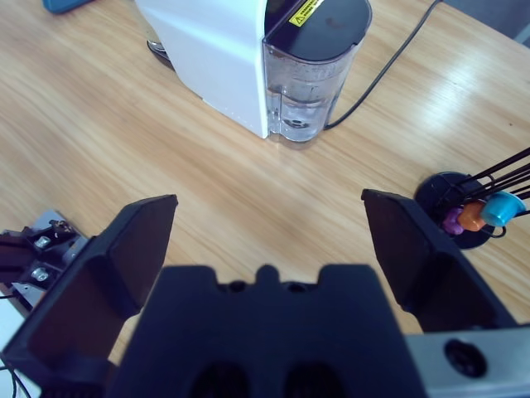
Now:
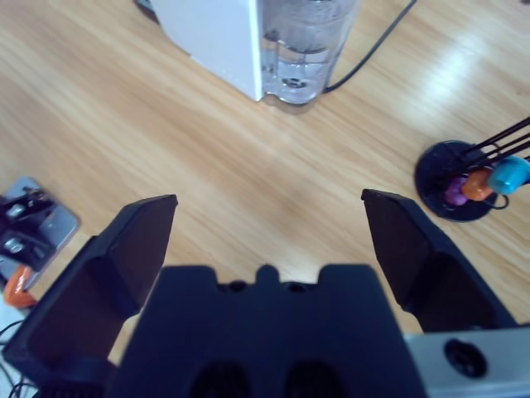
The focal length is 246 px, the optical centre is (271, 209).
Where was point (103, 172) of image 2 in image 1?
[123, 205]
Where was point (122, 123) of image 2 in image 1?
[141, 160]
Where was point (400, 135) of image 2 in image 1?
[397, 167]
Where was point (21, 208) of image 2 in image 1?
[47, 240]
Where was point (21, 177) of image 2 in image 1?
[47, 210]
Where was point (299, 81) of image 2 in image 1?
[301, 123]
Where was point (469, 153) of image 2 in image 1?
[464, 184]
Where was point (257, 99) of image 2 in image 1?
[264, 136]
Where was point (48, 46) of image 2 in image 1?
[73, 90]
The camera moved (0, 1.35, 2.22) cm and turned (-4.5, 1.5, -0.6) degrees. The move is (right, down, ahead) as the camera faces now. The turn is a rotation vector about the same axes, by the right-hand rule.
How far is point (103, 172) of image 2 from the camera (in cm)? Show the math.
In image 1: (123, 205)
Lens distortion: small
Corrected for the turn = (123, 205) rotated by (4.5, -1.5, 0.6) degrees = (114, 184)
Shift in y = 184 - 172 = 12 px
Pixels from centre = 184 - 209 = -25 px
Depth = (focal length * move down - pixels from centre * move ahead) / shift = (246 * 1.35 - (-25) * 2.22) / 12 = (332.1 - (-55.5)) / 12 = 387.6 / 12 = 32.3 cm
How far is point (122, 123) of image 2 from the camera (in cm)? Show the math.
In image 1: (141, 160)
Lens distortion: small
Corrected for the turn = (141, 160) rotated by (4.5, -1.5, 0.6) degrees = (131, 137)
Shift in y = 137 - 123 = 14 px
Pixels from centre = 137 - 209 = -72 px
Depth = (focal length * move down - pixels from centre * move ahead) / shift = (246 * 1.35 - (-72) * 2.22) / 14 = (332.1 - (-159.84)) / 14 = 491.94 / 14 = 35.1 cm
